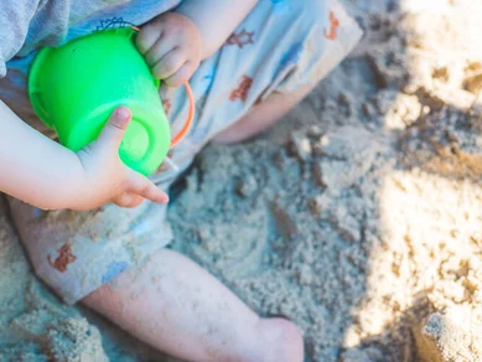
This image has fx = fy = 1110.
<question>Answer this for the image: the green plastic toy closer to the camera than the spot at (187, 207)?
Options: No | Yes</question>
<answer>Yes</answer>
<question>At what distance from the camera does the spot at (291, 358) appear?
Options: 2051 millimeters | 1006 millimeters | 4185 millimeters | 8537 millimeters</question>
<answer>1006 millimeters</answer>
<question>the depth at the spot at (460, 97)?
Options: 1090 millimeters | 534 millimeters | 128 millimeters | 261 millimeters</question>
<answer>1090 millimeters</answer>
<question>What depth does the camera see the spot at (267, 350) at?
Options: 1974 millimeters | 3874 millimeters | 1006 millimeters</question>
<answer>1006 millimeters</answer>
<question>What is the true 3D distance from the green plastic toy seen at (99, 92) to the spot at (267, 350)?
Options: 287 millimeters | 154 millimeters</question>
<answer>287 millimeters</answer>
